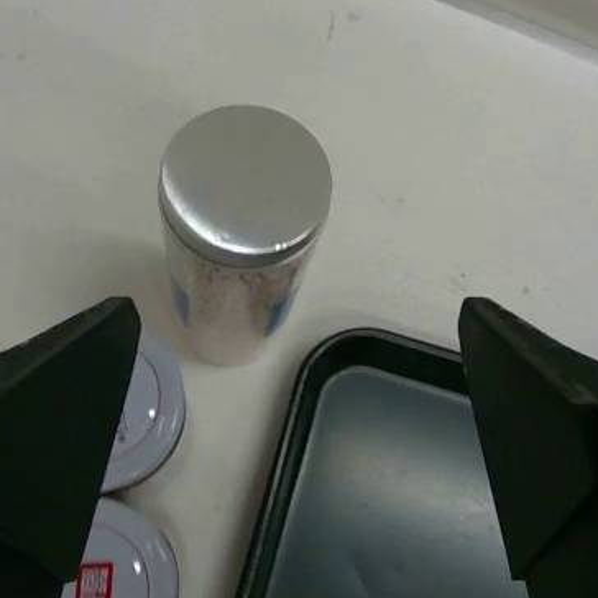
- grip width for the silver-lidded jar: 5.1 centimetres
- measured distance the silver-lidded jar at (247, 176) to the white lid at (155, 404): 8.9 centimetres
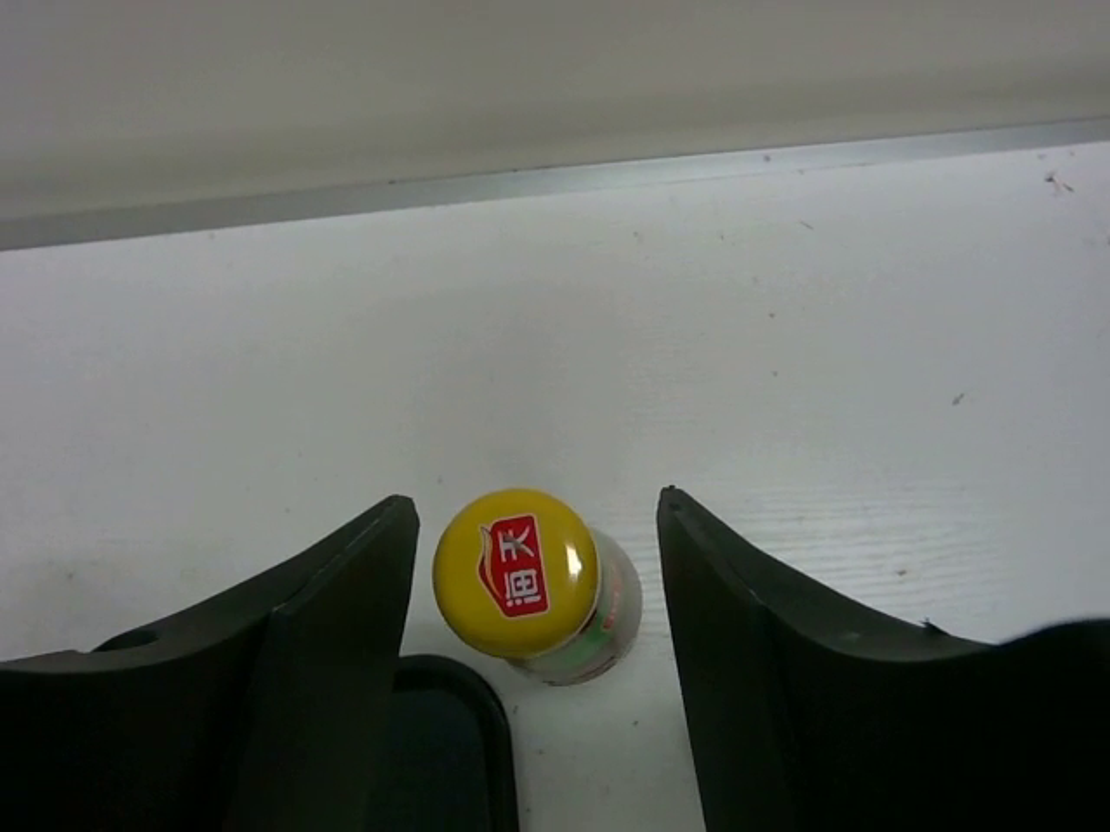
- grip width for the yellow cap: 3.2 centimetres
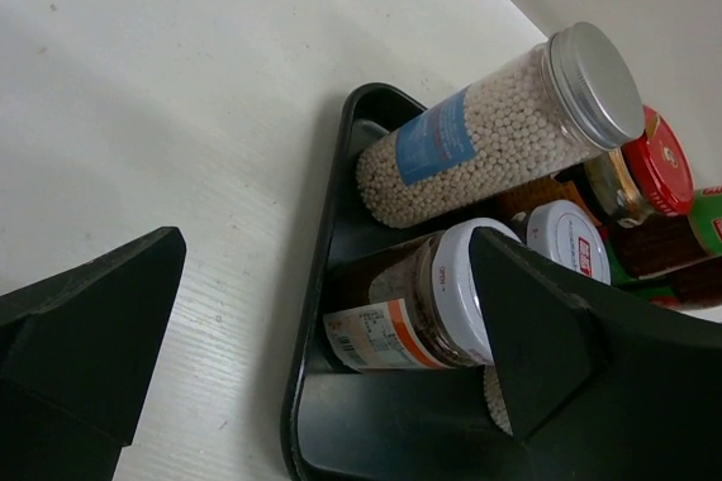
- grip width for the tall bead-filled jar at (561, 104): 5.5 centimetres
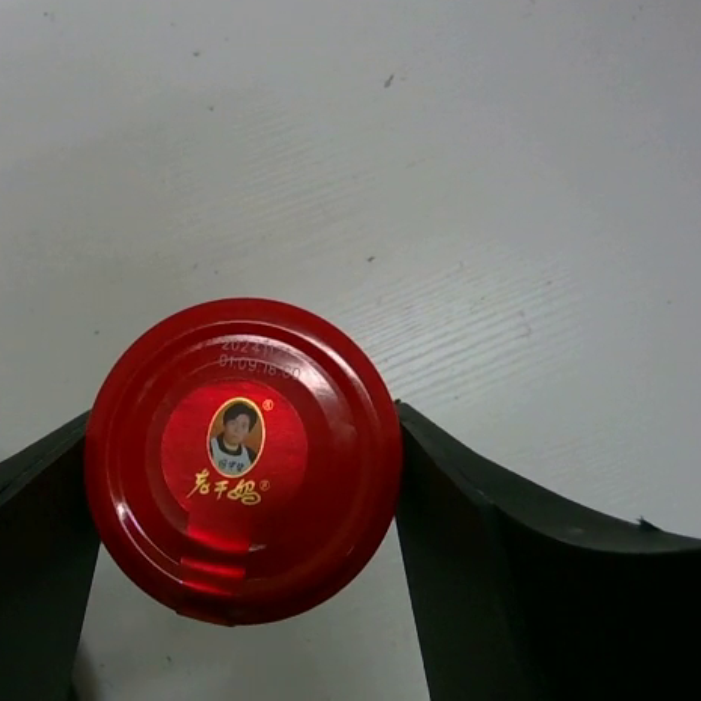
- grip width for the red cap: 6.1 centimetres
